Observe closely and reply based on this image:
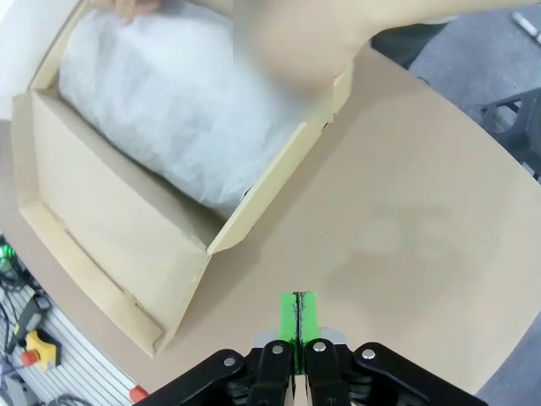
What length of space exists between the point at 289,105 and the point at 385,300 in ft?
0.829

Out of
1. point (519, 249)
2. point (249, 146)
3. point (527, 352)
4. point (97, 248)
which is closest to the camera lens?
point (249, 146)

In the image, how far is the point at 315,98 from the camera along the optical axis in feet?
0.874

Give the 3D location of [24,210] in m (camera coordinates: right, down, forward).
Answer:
(-0.408, 0.009, 0.419)

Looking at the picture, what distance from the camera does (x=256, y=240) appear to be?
387 millimetres

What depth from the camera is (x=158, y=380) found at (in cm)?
42.1

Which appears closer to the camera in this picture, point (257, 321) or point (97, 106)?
point (97, 106)

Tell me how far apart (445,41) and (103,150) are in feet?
4.605

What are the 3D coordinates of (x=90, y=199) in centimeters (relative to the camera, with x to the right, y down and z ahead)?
(-21.3, -0.6, 33.8)

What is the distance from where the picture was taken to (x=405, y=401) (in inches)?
3.11

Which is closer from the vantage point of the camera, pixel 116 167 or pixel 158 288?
pixel 116 167

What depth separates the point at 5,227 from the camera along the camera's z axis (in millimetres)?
481

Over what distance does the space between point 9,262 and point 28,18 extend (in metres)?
0.551

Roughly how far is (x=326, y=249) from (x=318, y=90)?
19.0 centimetres

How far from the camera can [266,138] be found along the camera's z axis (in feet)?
0.939

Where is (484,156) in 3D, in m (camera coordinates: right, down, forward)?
(0.268, -0.060, 0.335)

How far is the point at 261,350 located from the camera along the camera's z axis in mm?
102

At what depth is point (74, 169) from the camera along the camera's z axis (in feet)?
1.074

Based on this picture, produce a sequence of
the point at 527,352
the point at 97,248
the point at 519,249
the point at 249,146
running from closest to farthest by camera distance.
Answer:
the point at 249,146 < the point at 519,249 < the point at 97,248 < the point at 527,352

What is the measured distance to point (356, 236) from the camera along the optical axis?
0.366 metres

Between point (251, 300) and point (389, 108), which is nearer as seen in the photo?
point (389, 108)

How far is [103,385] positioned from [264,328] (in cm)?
49.6

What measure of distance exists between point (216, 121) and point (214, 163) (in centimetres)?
4.1
